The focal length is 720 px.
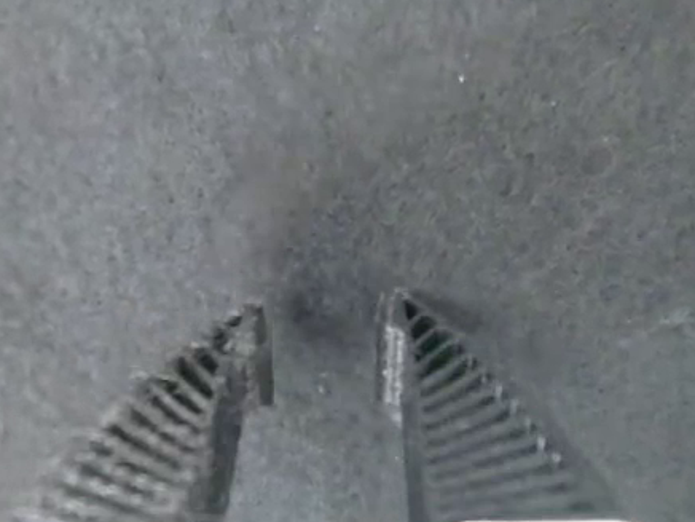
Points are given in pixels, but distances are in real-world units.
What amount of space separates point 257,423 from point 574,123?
0.252 ft

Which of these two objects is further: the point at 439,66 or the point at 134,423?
the point at 439,66

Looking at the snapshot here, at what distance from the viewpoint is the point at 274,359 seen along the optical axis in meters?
0.131

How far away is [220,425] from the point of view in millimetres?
98

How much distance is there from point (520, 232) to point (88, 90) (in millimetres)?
78

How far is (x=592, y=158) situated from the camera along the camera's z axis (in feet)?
0.402

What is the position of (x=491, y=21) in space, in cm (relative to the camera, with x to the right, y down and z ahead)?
(2.4, -3.9, 11.7)

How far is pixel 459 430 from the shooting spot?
95mm

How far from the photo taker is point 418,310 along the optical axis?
4.77 inches

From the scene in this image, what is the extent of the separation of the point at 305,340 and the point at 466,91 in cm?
5.2

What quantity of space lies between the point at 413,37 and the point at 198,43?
0.117ft

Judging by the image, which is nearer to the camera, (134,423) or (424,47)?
(134,423)

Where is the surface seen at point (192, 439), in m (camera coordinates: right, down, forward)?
(-0.019, 0.022, 0.091)

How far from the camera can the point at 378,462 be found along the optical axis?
0.135m

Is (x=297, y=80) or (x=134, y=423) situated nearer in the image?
(x=134, y=423)

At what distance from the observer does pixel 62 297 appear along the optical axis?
129mm

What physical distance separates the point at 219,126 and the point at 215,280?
0.027 meters

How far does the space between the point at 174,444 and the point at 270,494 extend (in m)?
0.051

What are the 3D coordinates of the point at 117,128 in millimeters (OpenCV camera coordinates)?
(-39, -23, 122)

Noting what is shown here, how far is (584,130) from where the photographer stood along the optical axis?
12.1 cm

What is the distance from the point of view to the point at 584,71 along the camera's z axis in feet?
0.391
